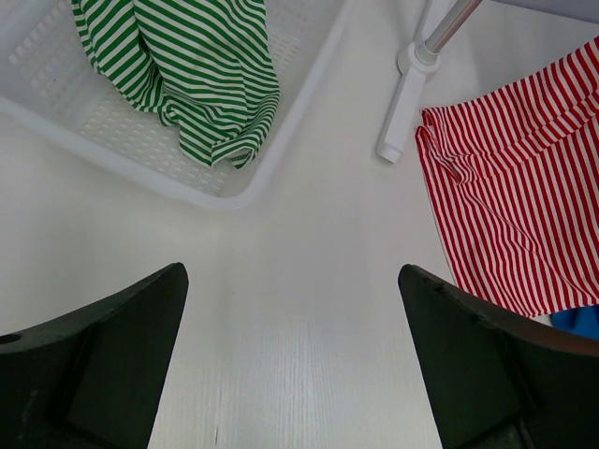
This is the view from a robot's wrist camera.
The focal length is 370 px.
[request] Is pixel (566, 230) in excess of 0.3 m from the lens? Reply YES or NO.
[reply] YES
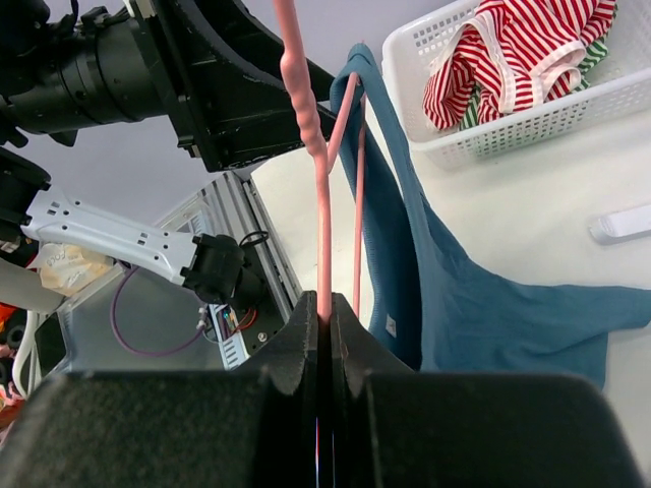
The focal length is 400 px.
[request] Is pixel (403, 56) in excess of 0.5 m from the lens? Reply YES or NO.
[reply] YES
